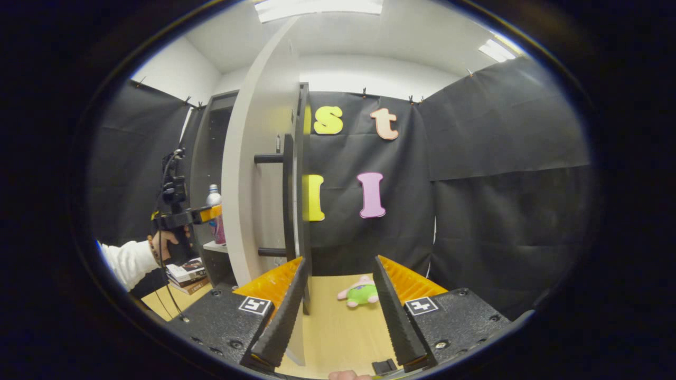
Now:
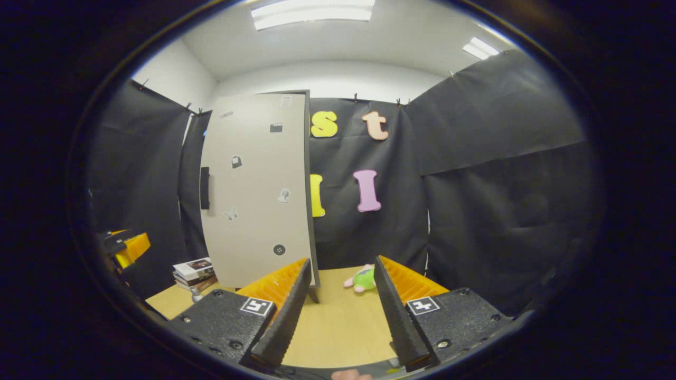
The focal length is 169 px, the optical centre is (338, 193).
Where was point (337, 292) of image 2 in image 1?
[329, 304]
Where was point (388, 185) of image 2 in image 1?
[394, 189]
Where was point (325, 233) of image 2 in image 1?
[323, 239]
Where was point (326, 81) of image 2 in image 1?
[334, 75]
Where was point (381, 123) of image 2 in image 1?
[391, 121]
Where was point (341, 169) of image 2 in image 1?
[344, 170]
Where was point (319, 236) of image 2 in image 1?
[316, 242]
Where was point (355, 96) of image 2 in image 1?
[363, 91]
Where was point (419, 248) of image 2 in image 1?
[421, 257]
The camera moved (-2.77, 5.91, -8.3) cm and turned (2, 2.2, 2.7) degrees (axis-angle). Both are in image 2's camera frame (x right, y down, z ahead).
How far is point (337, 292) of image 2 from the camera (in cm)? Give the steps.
Match in image 1: (329, 304)
Lens distortion: too large to triangulate
Estimated depth ≈ 70.2 cm
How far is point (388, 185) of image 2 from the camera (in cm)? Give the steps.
Match in image 1: (394, 189)
Lens distortion: small
Corrected for the turn = (394, 189) rotated by (-2, -2.2, -2.7) degrees = (387, 192)
Disparity in y = 192 - 185 = 7 px, too small to triangulate
Estimated depth ≈ 110.5 cm
